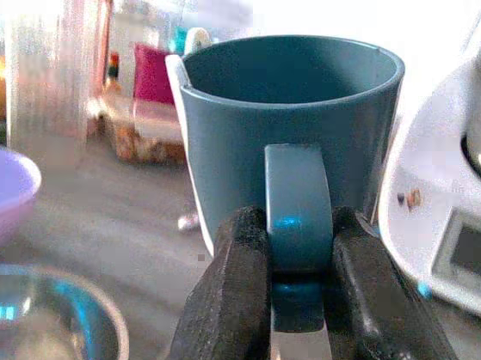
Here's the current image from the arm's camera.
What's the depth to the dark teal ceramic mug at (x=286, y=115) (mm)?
Approximately 92 millimeters.
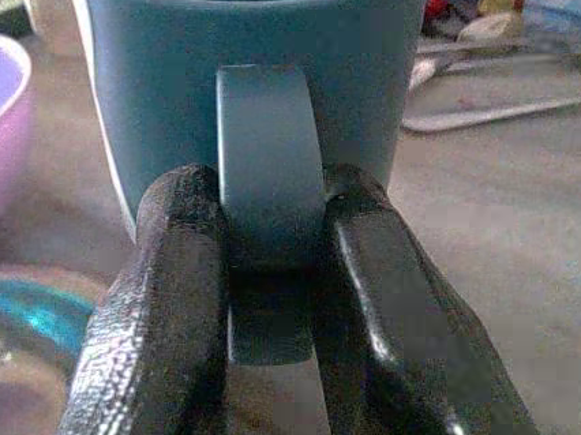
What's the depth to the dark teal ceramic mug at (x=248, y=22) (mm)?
Approximately 88 millimeters.
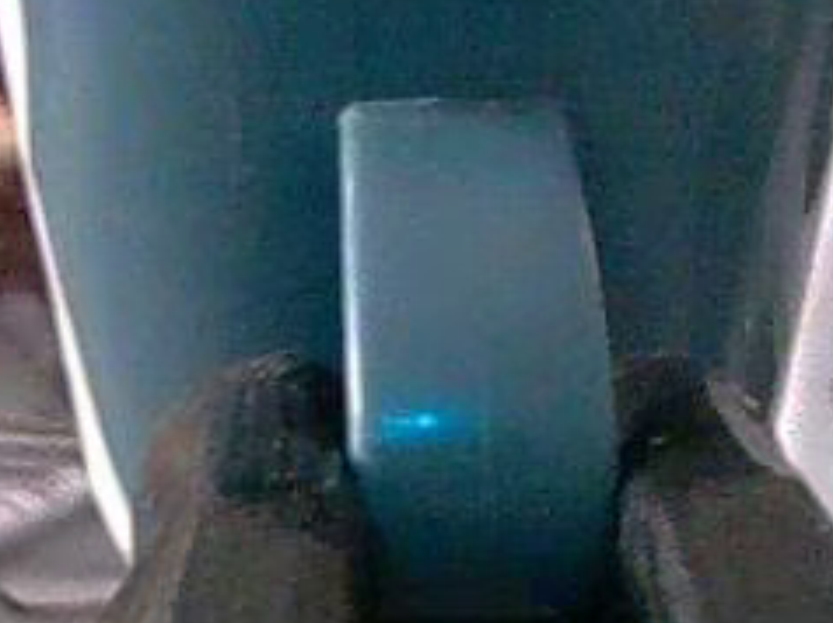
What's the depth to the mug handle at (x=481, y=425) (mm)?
Approximately 77 millimeters.
